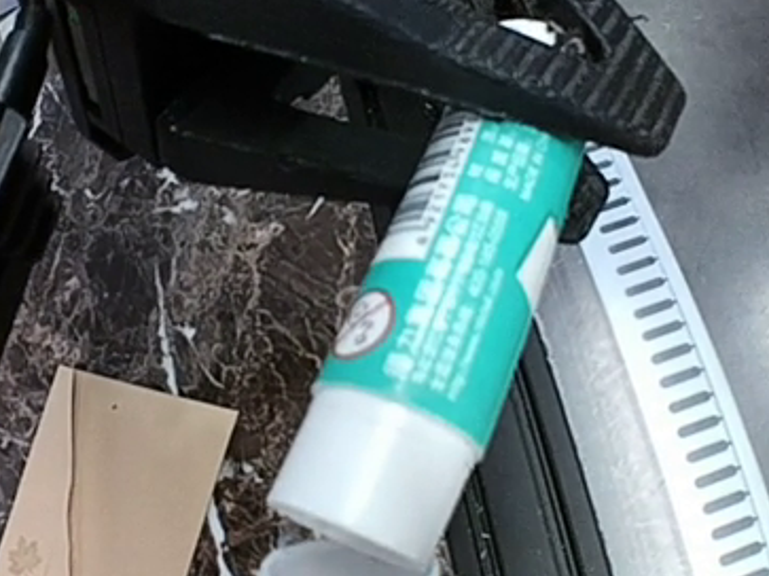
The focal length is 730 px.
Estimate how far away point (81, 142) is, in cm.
45.2
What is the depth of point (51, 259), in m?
0.406
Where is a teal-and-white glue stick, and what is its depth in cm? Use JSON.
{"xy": [412, 388], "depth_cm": 8.1}
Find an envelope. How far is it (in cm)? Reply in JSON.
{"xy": [126, 458], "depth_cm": 32.3}
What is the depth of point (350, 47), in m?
0.093
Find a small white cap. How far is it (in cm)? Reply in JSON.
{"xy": [373, 473], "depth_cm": 7.8}
